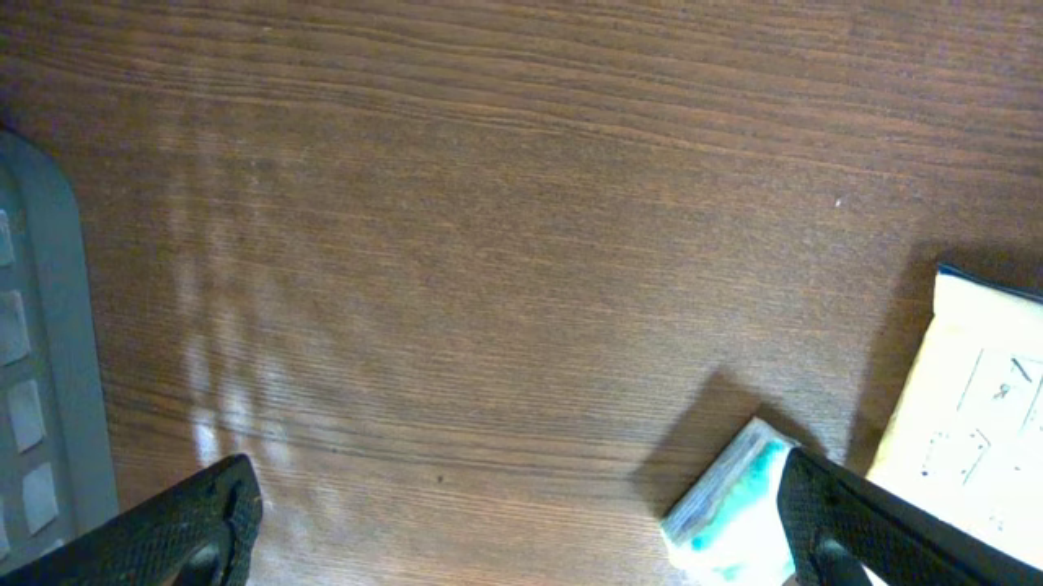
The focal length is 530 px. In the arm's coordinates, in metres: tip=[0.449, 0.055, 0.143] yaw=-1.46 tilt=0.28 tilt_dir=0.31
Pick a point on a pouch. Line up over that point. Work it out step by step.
Pouch: at (976, 407)
Spot straight below the gripper: (540, 307)
Gap right in the image ≈ 0.204 m
Gap up in the image ≈ -0.044 m
Image right, in the arm's axes = (cos(yaw), sin(yaw)) = (cos(-1.46), sin(-1.46)) = (0.111, -0.994)
Image up, in the arm's axes = (-sin(yaw), cos(yaw)) = (0.994, 0.111)
Move = gap right · image right + gap up · image up = 0.204 · (0.111, -0.994) + (-0.044) · (0.994, 0.111) = (-0.021, -0.208) m
Goal = tip + move = (0.449, 0.055) + (-0.021, -0.208) = (0.428, -0.153) m
Distance to move = √((-0.021)² + (-0.208)²) = 0.209 m
Lined up to begin with (within 0.02 m)? 0.209 ≥ 0.02, so no
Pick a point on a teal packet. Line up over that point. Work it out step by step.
Teal packet: at (734, 505)
Spot straight below the gripper: (540, 307)
Gap right in the image ≈ 0.090 m
Gap up in the image ≈ -0.087 m
Image right, in the arm's axes = (cos(yaw), sin(yaw)) = (cos(-1.46), sin(-1.46)) = (0.111, -0.994)
Image up, in the arm's axes = (-sin(yaw), cos(yaw)) = (0.994, 0.111)
Move = gap right · image right + gap up · image up = 0.090 · (0.111, -0.994) + (-0.087) · (0.994, 0.111) = (-0.076, -0.099) m
Goal = tip + move = (0.449, 0.055) + (-0.076, -0.099) = (0.373, -0.044) m
Distance to move = √((-0.076)² + (-0.099)²) = 0.125 m
Lined up to begin with (within 0.02 m)? 0.125 ≥ 0.02, so no
